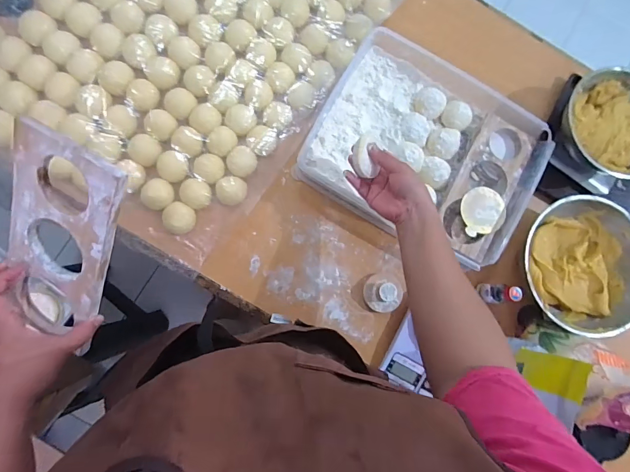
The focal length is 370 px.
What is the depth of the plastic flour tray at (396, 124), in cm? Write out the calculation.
Endpoints: (328, 96), (525, 210)
Real size ≈ 38.5 cm
Size in pixels = √((525 - 328)² + (210 - 96)²) = 228 px
Distance = focal length · real size / size in pixels = 370 · 38.5 / 228 = 62.5 cm
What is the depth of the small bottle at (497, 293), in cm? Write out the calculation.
Endpoints: (477, 292), (523, 295)
Real size ≈ 7.4 cm
Size in pixels = √((523 - 477)² + (295 - 292)²) = 46 px
Distance = focal length · real size / size in pixels = 370 · 7.4 / 46 = 59.5 cm
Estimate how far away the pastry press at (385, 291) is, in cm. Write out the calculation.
Endpoints: (362, 293), (403, 293)
Real size ≈ 6.7 cm
Size in pixels = 403 - 362 = 41 px
Distance = focal length · real size / size in pixels = 370 · 6.7 / 41 = 60.5 cm
